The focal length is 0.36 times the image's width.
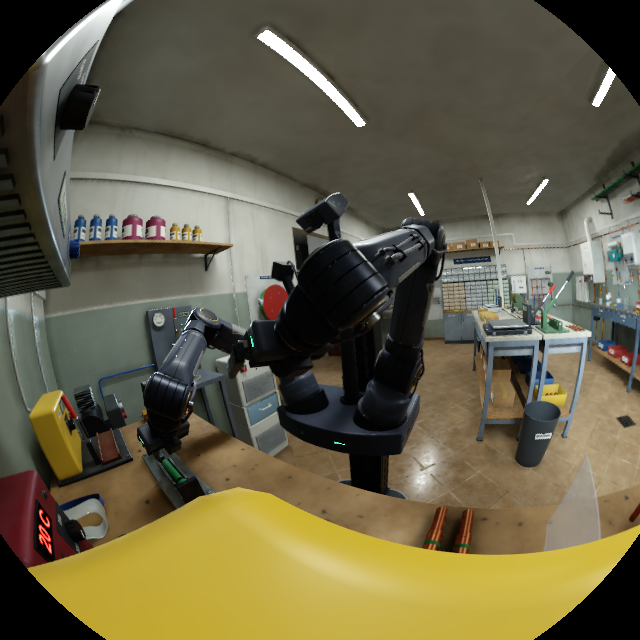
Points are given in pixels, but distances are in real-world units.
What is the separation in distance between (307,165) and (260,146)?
2.171ft

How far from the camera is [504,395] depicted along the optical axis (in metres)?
1.45

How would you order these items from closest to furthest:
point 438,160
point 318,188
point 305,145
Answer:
point 305,145 → point 438,160 → point 318,188

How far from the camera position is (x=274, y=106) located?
1211 mm

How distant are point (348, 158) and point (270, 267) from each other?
1.51 meters

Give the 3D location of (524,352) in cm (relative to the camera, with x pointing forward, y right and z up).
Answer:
(124.2, 152.4, -24.2)

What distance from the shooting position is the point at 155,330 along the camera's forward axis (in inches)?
49.03

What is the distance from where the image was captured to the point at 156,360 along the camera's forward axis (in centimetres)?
123.7

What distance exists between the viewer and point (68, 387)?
28.87 inches

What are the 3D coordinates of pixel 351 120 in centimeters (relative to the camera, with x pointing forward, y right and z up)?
(146.9, 27.2, 172.4)

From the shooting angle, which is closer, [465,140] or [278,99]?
[278,99]

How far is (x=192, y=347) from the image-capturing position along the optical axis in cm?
43.2

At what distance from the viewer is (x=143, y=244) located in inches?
40.29

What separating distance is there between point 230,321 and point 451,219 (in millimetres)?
5107

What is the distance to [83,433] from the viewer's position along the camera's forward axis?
343mm

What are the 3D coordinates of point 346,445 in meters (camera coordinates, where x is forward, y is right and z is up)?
(0.595, 0.076, -0.359)

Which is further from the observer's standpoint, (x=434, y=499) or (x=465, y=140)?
(x=465, y=140)

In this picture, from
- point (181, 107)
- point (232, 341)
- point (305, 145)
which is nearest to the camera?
point (232, 341)

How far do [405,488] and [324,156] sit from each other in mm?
3057

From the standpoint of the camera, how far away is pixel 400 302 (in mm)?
486

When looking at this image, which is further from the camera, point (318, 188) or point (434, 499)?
point (318, 188)

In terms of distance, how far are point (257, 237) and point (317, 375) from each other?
98.55 inches

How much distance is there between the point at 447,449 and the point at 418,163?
9.971 feet
